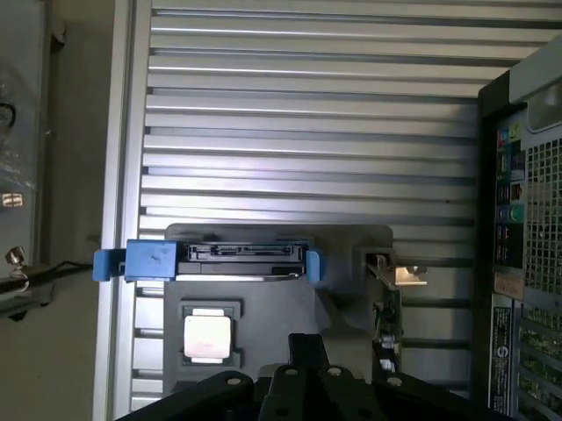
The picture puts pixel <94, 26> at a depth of 1210 millimeters.
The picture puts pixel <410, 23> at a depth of 339 millimeters.
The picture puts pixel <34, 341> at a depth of 1172 millimeters.
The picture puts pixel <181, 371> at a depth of 311 millimeters.
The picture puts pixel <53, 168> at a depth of 1179 millimeters.
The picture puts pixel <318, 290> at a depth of 322 millimeters.
